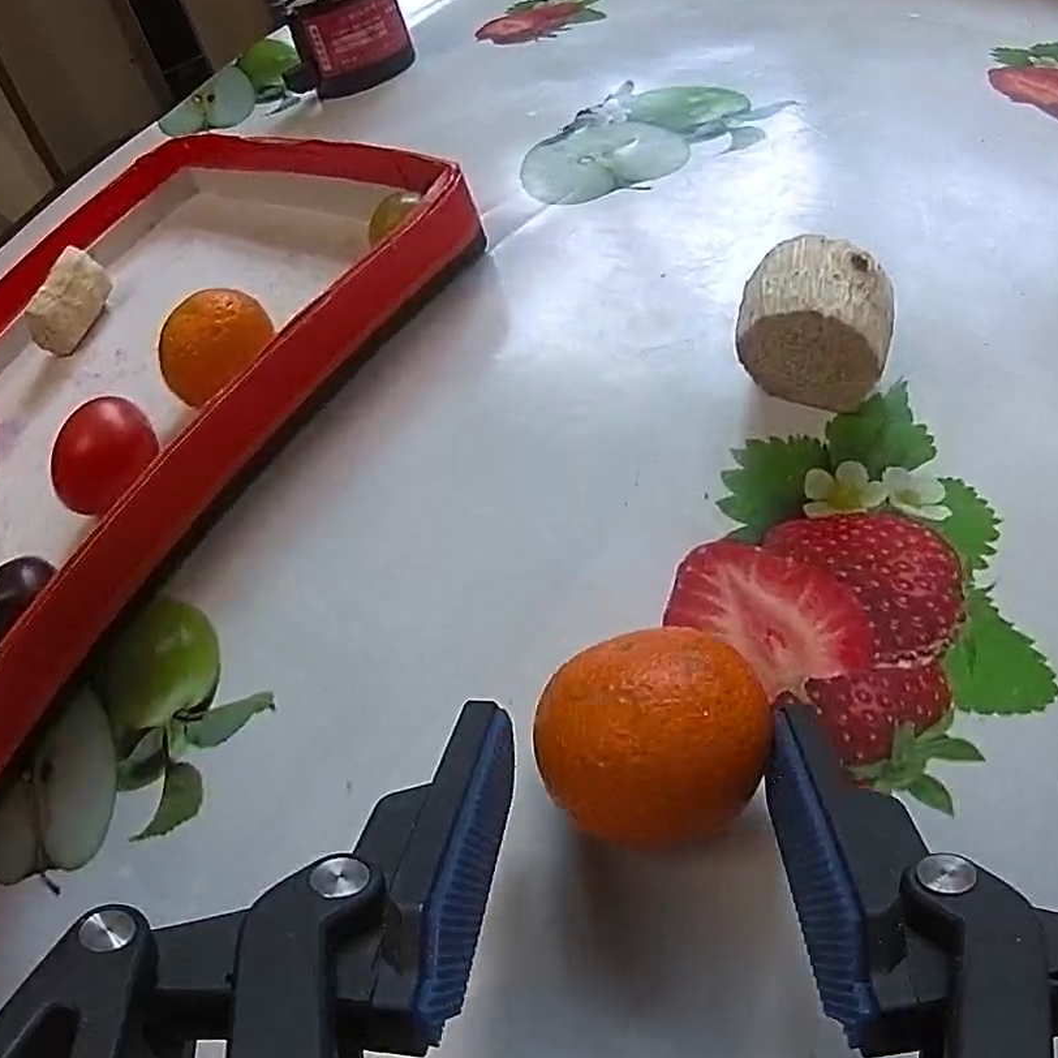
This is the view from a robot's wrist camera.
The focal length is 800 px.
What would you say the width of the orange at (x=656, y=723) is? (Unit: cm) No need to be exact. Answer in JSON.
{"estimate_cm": 3}
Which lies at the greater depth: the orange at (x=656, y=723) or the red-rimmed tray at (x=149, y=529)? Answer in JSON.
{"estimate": "red-rimmed tray"}
